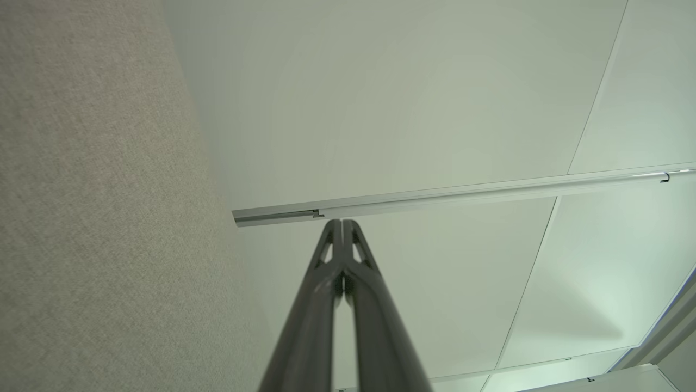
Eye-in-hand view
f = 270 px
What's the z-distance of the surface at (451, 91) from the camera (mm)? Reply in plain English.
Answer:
I'd estimate 440 mm.
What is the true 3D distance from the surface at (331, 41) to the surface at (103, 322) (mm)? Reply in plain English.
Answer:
Just about 457 mm.
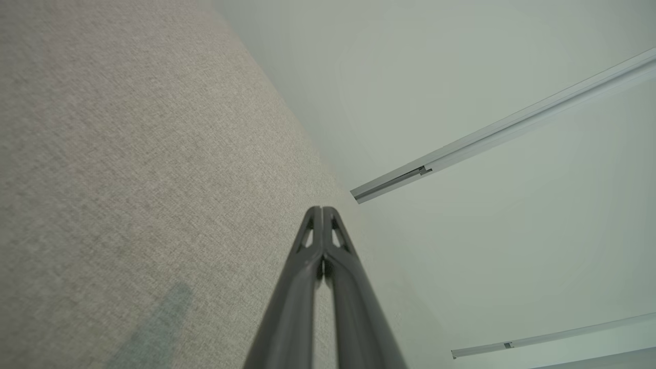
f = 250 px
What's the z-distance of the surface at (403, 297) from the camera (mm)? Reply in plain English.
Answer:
I'd estimate 413 mm.
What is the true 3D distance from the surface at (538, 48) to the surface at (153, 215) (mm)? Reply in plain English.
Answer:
Just about 577 mm.
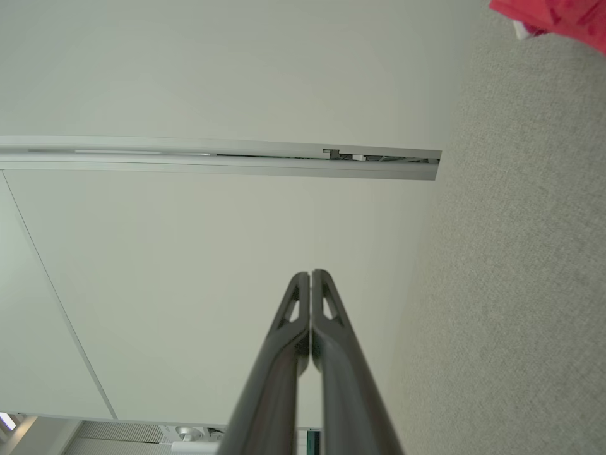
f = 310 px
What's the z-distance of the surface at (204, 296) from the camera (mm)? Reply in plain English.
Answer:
I'd estimate 599 mm.
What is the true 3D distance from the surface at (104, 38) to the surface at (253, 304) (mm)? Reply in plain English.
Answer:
Just about 479 mm.
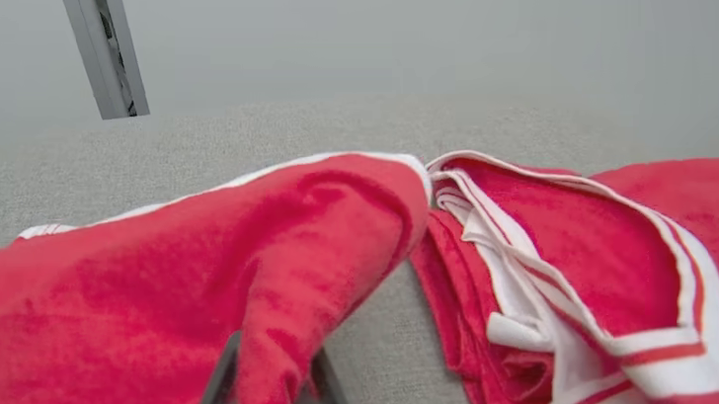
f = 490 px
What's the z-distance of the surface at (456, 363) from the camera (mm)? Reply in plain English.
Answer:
I'd estimate 185 mm.
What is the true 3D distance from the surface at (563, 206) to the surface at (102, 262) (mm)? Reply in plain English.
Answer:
Just about 190 mm.
